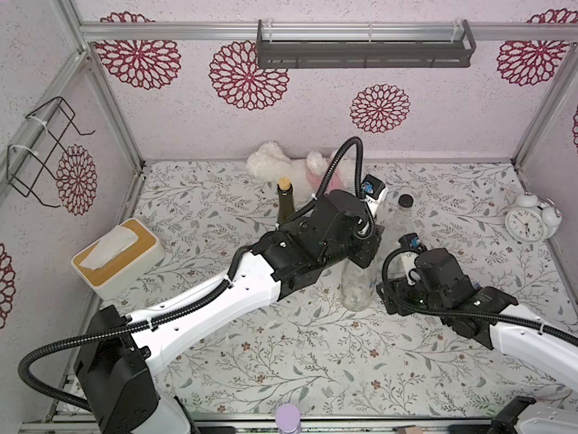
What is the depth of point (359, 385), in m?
0.833
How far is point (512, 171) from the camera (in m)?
1.224
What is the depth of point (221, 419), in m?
0.956
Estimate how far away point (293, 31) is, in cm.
93.9
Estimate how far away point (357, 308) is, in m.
0.928
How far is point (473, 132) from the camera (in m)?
1.216
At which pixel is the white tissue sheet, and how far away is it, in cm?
(117, 239), 99.0 cm
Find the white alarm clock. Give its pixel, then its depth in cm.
(531, 220), 99.9 cm
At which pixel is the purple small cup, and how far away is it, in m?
(287, 416), 0.707 m
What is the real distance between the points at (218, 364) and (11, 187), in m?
0.517
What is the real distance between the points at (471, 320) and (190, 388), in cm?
57.4
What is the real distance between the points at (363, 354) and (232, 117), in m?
0.721
